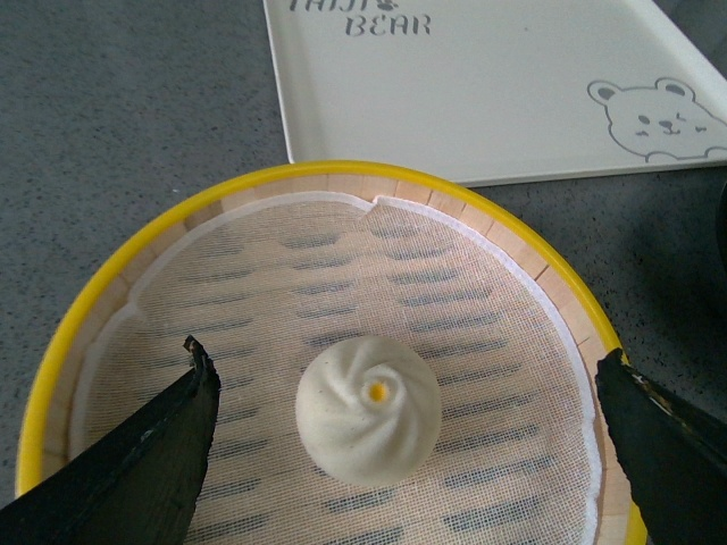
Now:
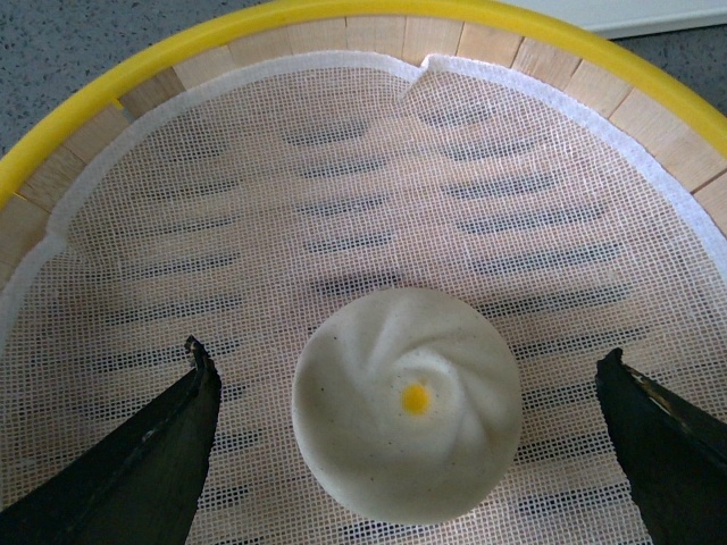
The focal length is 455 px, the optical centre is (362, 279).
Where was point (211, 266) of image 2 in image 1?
[232, 327]
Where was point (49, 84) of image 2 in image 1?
[95, 200]
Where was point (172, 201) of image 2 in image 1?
[205, 283]
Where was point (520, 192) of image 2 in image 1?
[437, 280]
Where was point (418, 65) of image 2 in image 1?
[371, 201]
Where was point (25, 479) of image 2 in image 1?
hidden
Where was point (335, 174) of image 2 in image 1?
[317, 267]
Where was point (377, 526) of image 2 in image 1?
[352, 497]
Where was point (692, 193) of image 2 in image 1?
[535, 280]
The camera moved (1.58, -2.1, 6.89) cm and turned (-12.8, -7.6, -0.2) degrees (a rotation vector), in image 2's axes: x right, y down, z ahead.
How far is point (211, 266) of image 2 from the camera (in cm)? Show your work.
In image 1: (232, 327)
Lens distortion: small
Corrected for the turn = (232, 327) rotated by (12.8, 7.6, 0.2) degrees = (295, 225)
Parallax in x = 295 - 211 = 84 px
Pixels from centre = 295 - 362 = -67 px
Depth = (focal length * move right - pixels from centre * move ahead) / parallax = (455 * 1.58 - (-67) * 6.89) / 84 = (718.9 - (-461.63)) / 84 = 1180.53 / 84 = 14.1 cm
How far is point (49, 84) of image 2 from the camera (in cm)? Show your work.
In image 1: (95, 200)
Lens distortion: small
Corrected for the turn = (95, 200) rotated by (12.8, 7.6, 0.2) degrees = (157, 98)
Parallax in x = 157 - 49 = 108 px
Pixels from centre = 157 - 362 = -205 px
Depth = (focal length * move right - pixels from centre * move ahead) / parallax = (455 * 1.58 - (-205) * 6.89) / 108 = (718.9 - (-1412.45)) / 108 = 2131.35 / 108 = 19.7 cm
